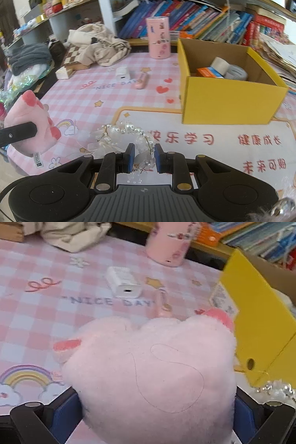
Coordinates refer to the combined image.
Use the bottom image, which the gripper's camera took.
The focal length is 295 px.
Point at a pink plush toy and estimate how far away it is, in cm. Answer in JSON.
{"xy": [154, 382], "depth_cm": 11.6}
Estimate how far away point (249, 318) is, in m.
0.436
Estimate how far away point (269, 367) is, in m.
0.380
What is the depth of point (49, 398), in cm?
27.3
